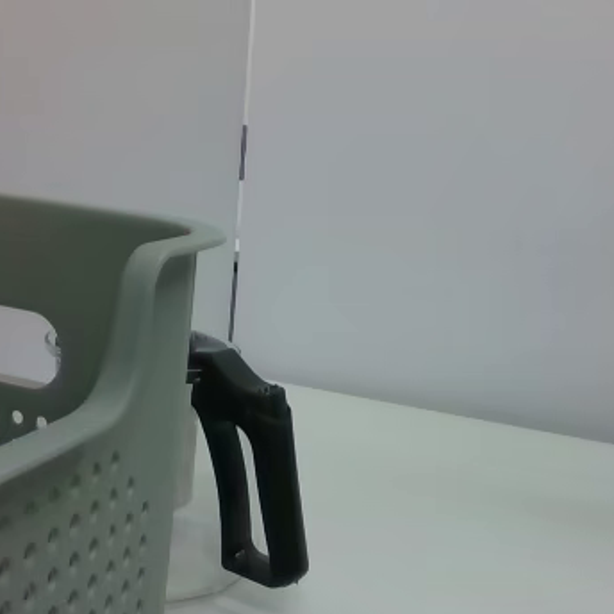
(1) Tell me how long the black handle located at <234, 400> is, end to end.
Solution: 11.2 cm
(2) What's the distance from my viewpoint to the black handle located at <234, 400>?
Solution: 47.5 cm
